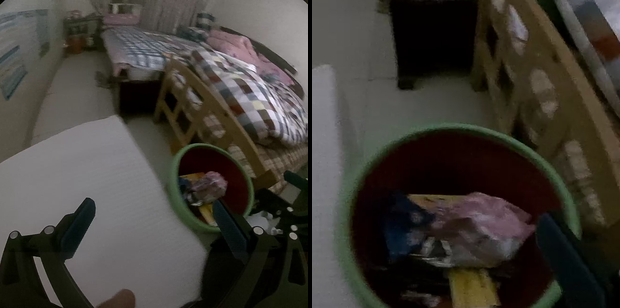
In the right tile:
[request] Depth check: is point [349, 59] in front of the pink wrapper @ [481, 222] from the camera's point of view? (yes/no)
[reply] No.
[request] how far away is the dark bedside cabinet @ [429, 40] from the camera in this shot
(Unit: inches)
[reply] From the lens, the dark bedside cabinet @ [429, 40] is about 36.6 in away.
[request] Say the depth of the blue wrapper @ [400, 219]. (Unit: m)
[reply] The blue wrapper @ [400, 219] is at a depth of 0.356 m.
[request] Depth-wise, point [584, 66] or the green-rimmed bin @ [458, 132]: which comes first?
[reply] Of point [584, 66] and the green-rimmed bin @ [458, 132], nearest the camera position is the green-rimmed bin @ [458, 132].
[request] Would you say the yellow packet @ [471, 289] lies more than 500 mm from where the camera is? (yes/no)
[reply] No.
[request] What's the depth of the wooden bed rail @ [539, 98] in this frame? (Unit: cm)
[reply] The z-distance from the camera to the wooden bed rail @ [539, 98] is 49.1 cm.
